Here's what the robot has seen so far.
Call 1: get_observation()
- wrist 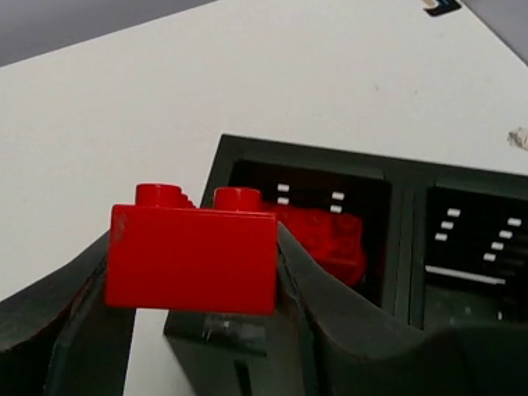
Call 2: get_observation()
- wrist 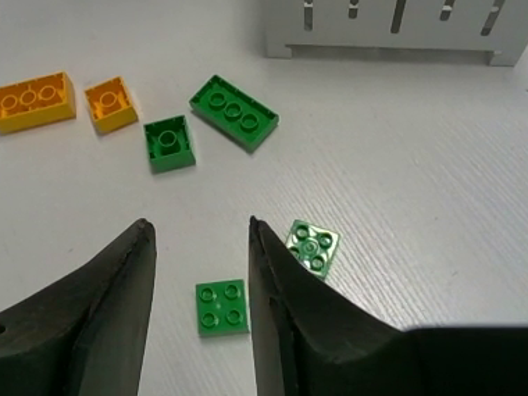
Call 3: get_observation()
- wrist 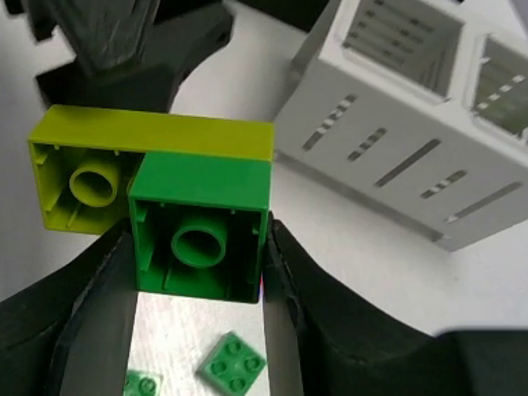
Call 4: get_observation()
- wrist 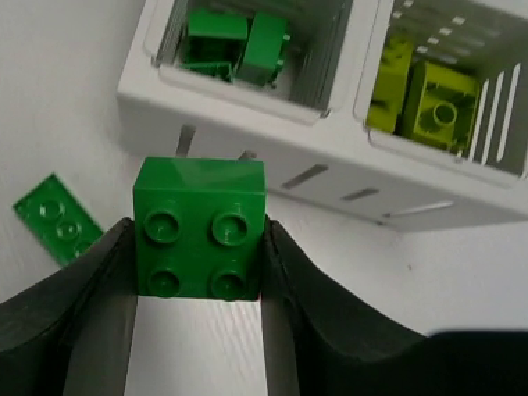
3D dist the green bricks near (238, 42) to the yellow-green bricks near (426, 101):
11 centimetres
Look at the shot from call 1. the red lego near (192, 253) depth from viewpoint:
10 centimetres
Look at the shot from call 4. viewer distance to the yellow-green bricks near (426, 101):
31 centimetres
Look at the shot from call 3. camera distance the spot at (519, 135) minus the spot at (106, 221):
28 centimetres
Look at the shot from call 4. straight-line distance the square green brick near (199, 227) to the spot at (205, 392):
23 centimetres
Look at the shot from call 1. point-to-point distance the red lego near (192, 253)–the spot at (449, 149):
37 centimetres
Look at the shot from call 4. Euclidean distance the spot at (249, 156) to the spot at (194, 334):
13 centimetres
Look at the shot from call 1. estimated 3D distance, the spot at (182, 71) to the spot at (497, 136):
27 centimetres
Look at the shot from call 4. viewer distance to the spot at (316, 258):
36 centimetres
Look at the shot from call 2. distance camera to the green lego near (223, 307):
35 centimetres
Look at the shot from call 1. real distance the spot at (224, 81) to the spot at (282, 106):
6 centimetres
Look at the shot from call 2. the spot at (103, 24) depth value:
47 centimetres
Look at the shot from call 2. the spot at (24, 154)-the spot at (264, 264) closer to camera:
the spot at (264, 264)
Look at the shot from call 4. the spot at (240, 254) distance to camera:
14 centimetres
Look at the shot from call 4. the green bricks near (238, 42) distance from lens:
30 centimetres
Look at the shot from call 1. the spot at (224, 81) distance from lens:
48 centimetres
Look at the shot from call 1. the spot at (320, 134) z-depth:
44 centimetres
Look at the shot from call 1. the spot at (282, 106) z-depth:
46 centimetres
